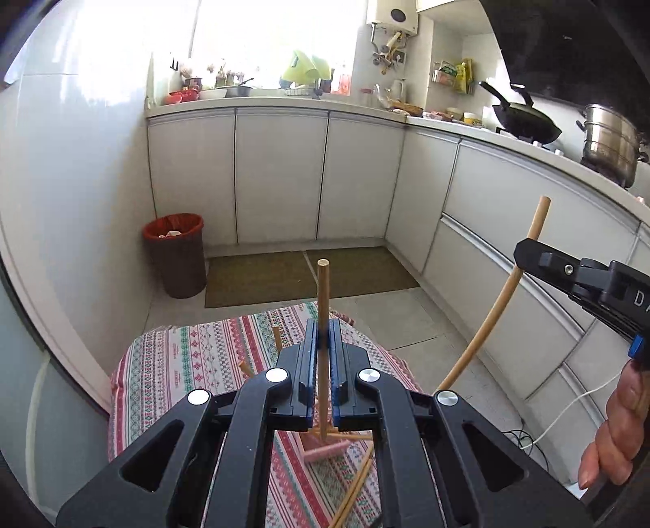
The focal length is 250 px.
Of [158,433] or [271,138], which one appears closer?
[158,433]

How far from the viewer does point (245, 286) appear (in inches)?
41.74

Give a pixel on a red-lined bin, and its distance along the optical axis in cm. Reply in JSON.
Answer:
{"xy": [175, 254], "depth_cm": 82.0}

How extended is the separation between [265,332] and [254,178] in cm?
75.3

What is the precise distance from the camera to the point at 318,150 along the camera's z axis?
1034 mm

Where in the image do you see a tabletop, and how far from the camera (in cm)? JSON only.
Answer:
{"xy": [191, 362], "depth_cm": 43.4}

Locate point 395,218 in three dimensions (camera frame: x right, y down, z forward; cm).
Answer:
(37.1, -25.6, 128.1)

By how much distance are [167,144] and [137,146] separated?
0.491 ft

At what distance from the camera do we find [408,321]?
0.976 meters

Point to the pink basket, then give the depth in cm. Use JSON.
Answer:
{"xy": [325, 449], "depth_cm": 25.4}

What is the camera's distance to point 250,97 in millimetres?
809

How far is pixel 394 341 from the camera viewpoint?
0.882 m

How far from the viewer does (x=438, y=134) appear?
0.865m

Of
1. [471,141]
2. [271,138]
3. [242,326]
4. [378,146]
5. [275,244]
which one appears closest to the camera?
[242,326]

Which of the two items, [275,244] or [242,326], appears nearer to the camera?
[242,326]

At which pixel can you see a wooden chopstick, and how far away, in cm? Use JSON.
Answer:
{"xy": [323, 309], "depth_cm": 12.1}

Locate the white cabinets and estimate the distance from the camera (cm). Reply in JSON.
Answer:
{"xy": [280, 179], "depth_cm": 106.3}

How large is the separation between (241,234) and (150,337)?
0.775 m

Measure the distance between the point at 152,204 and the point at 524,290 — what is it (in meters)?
1.474

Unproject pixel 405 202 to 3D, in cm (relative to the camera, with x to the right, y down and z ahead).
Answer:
(40.0, -31.9, 117.8)

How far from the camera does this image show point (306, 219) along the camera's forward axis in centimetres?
122.0

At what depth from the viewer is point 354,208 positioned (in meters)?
1.254
